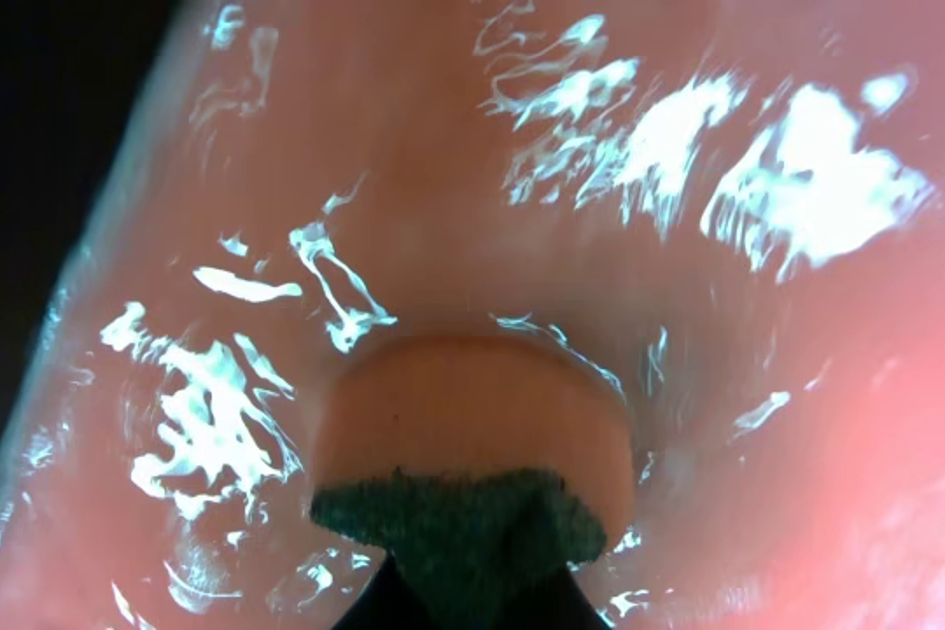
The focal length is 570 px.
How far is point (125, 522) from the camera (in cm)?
10.0
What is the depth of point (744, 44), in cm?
7.0
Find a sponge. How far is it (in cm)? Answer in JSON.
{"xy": [469, 459], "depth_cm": 7.9}
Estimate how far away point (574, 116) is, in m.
0.07
